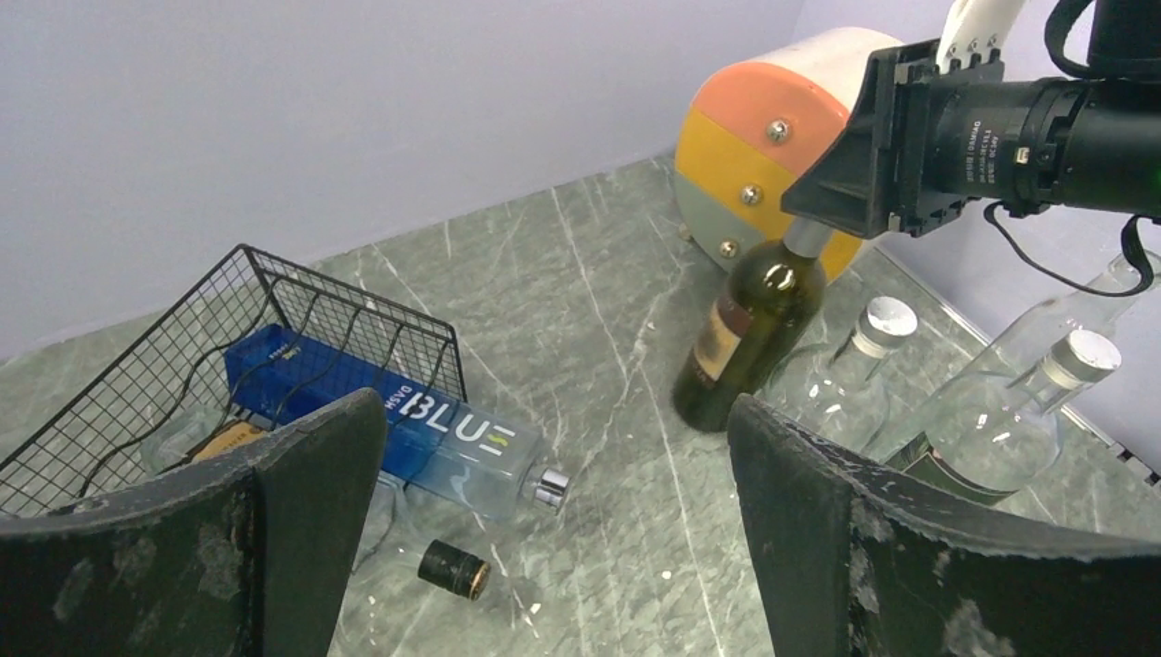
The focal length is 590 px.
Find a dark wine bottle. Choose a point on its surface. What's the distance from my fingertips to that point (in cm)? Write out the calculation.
Where the fingertips would meet: at (554, 402), depth ≈ 14.9 cm
Dark wine bottle: at (763, 308), depth ≈ 44.0 cm
Ahead = object depth − fingertip depth = 44.0 − 14.9 = 29.1 cm
Right of the fingertips ≈ 14.3 cm
Down from the fingertips ≈ -3.5 cm
Distance = √(ahead² + right² + down²) = √(29.1² + 14.3² + (-3.5)²) = 32.6 cm
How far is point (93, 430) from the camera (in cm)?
52.8
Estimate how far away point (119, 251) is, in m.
0.556
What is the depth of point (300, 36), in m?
0.510
